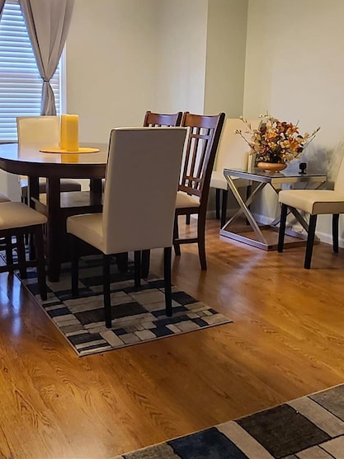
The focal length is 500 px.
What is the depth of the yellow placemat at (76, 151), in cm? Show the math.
Endpoints: (39, 150), (100, 150)
Physical size ~ 39.1 cm
Apparent size = 100 - 39 = 61 px
Distance = focal length * physical size / apparent size = 500 * 39.1 / 61 = 320.5 cm
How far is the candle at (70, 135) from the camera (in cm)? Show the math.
Endpoints: (69, 114), (69, 152)
Physical size ~ 24.2 cm
Apparent size = 152 - 114 = 38 px
Distance = focal length * physical size / apparent size = 500 * 24.2 / 38 = 318.4 cm
